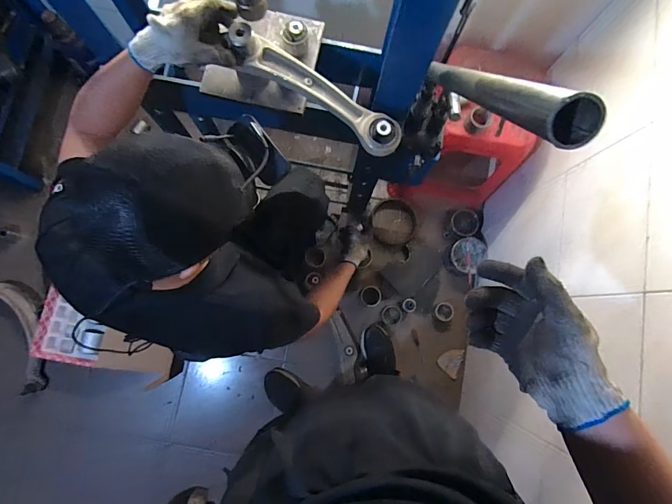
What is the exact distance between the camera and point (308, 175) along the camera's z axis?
106.7 centimetres

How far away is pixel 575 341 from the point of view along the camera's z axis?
32.0 cm

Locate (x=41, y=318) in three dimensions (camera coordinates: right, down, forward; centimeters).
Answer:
(-90.8, 20.6, 114.4)

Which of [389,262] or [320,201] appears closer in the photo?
[320,201]

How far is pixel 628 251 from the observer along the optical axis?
26.54 inches

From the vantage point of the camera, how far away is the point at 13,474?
4.358 ft

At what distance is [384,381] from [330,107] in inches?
17.54

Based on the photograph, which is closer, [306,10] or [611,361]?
[611,361]

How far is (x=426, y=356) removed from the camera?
48.95 inches

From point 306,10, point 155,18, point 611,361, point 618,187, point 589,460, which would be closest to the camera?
point 589,460

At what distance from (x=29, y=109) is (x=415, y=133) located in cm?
125.3

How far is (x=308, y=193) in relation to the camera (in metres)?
1.070

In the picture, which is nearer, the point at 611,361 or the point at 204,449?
the point at 611,361

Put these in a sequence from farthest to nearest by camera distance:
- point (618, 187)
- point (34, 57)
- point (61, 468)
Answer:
point (61, 468)
point (34, 57)
point (618, 187)

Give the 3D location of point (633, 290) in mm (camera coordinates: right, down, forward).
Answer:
(518, 67, 648)

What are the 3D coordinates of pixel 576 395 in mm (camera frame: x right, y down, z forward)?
(208, 125, 323)

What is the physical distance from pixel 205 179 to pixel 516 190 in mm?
985

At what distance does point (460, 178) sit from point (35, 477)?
184.0 cm

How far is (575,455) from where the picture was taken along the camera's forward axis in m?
0.344

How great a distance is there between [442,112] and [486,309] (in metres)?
0.509

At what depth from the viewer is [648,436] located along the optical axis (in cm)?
30.8

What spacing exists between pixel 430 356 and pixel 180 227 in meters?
1.018

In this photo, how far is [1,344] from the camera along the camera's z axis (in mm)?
1401
